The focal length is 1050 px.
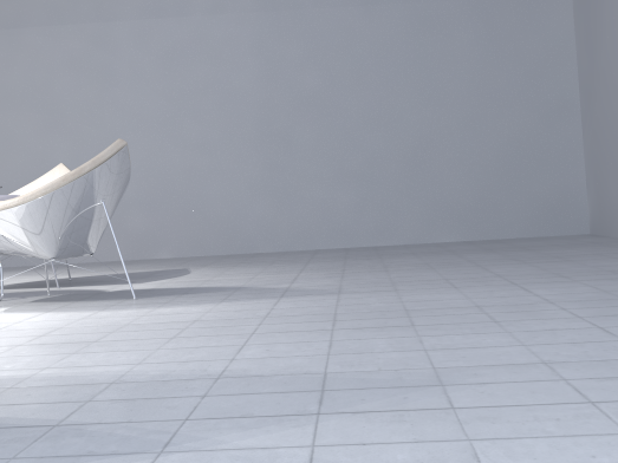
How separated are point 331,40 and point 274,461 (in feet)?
25.4

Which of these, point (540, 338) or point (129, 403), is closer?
point (129, 403)

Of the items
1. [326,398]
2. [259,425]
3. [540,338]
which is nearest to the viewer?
[259,425]

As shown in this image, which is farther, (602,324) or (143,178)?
(143,178)

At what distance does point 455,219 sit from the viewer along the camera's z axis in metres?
9.09

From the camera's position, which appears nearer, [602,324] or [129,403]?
[129,403]

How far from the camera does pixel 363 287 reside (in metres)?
4.82

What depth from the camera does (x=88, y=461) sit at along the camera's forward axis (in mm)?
1704

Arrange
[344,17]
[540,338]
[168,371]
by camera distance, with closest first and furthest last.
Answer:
[168,371], [540,338], [344,17]

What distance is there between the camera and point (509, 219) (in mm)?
9073

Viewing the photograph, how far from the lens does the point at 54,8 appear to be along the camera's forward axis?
9194 mm

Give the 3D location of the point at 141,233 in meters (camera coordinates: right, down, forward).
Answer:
(-1.48, 0.02, 9.22)

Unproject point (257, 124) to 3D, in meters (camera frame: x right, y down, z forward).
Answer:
(-0.46, -0.94, 9.14)

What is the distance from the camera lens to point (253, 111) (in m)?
9.15

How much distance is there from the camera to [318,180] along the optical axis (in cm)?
914

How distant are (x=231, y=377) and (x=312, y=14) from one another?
7000mm

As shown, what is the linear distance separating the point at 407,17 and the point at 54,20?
10.3 ft

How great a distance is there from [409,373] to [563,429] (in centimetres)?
66

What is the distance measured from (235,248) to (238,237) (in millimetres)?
95

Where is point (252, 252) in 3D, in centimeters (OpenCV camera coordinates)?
(-50, 18, 918)

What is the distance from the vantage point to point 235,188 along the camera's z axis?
9173 millimetres

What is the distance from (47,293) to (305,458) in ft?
13.2

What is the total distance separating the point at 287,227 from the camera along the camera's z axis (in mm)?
9162
